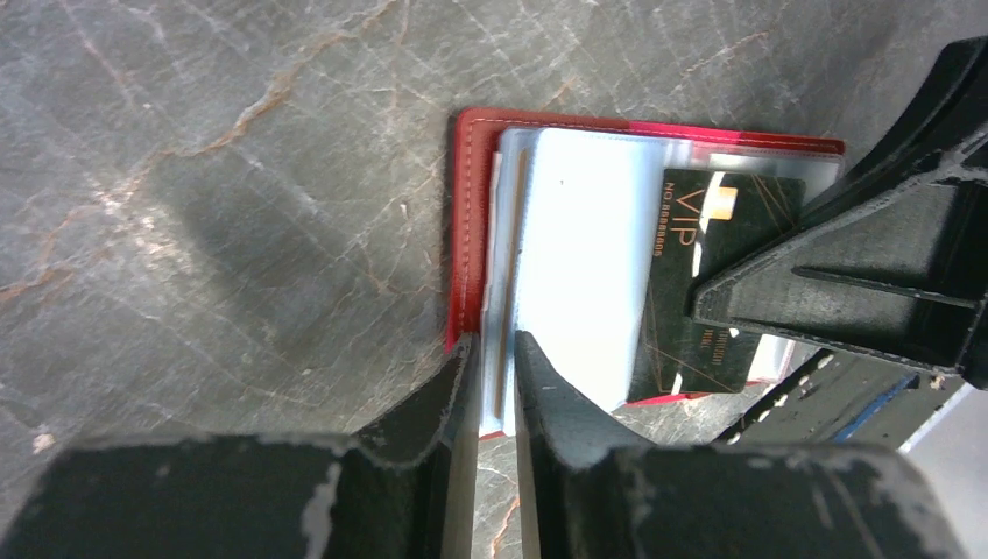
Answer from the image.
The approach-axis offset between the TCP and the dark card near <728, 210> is 4.6 centimeters.
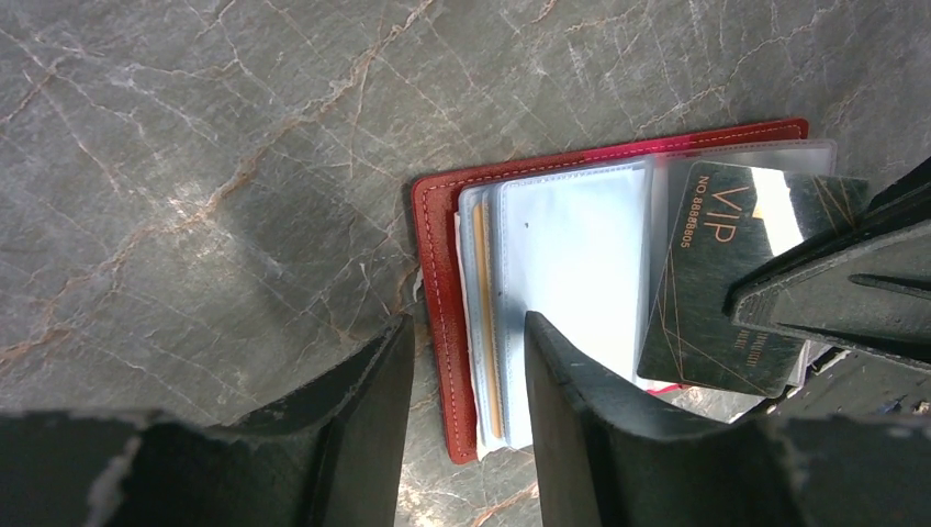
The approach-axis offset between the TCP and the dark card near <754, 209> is 3.1 centimeters.
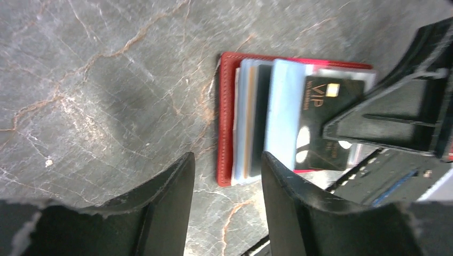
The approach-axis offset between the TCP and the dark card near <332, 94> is 7.0 centimeters.
